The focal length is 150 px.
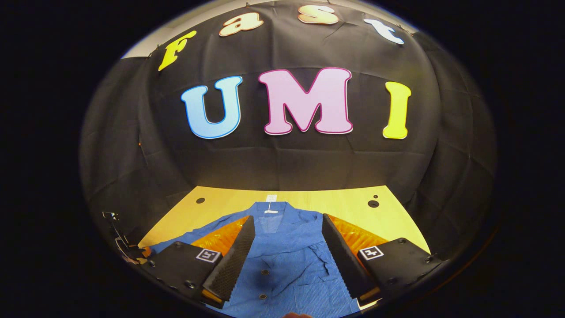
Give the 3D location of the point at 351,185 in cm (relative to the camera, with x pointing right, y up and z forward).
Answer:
(33.6, -12.7, 64.2)

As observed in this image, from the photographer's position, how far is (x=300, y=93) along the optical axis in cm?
45.6

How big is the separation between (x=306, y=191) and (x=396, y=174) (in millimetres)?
506

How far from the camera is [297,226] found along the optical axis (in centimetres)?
44.9

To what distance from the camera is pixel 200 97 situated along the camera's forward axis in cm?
48.0

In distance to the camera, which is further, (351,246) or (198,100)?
(198,100)

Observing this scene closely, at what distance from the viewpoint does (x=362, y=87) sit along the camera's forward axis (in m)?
0.403

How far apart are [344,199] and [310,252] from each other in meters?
0.339

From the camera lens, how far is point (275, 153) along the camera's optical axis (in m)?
0.603

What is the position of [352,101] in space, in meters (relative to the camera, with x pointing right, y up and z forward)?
(0.260, 0.268, 0.439)

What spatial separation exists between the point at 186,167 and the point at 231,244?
0.816 metres

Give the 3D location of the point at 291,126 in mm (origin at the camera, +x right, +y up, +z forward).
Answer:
(30, 164, 532)

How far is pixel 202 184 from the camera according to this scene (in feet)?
2.470

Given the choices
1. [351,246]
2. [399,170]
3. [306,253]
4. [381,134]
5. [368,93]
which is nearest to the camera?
[351,246]

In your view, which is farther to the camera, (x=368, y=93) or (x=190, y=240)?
(x=368, y=93)

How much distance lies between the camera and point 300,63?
0.393 meters

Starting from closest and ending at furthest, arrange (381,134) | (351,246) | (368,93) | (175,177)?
1. (351,246)
2. (368,93)
3. (381,134)
4. (175,177)

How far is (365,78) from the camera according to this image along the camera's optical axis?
38.0cm

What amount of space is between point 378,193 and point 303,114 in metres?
0.552

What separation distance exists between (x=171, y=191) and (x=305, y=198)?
2.451 ft

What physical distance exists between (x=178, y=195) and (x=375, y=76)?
3.948 ft

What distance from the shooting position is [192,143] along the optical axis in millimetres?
608

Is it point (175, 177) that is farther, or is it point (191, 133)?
point (175, 177)
